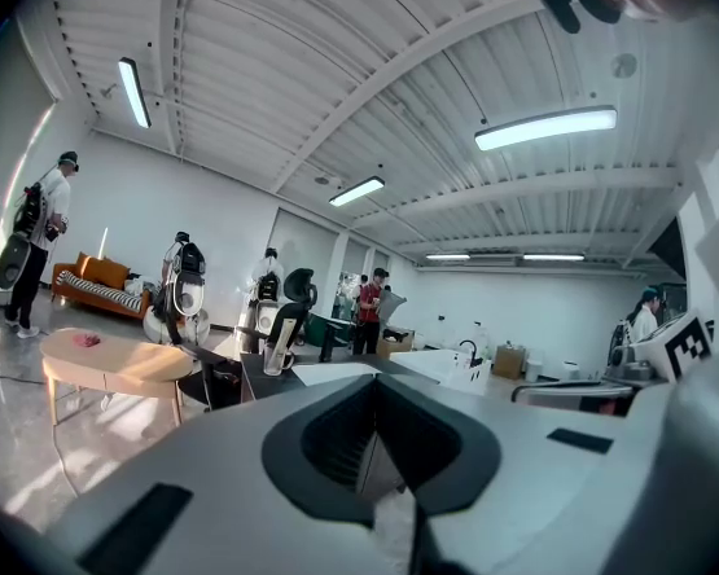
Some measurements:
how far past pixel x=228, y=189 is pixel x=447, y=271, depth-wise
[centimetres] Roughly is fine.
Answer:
191
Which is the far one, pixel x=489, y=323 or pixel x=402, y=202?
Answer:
pixel x=489, y=323
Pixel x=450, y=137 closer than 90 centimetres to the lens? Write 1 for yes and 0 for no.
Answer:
0
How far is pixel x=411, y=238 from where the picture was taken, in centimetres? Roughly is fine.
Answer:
469
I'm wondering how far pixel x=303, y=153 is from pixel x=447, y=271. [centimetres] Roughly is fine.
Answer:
436
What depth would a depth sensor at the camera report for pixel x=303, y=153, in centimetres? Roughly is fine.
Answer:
224
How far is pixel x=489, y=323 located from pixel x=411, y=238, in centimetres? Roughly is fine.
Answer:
289
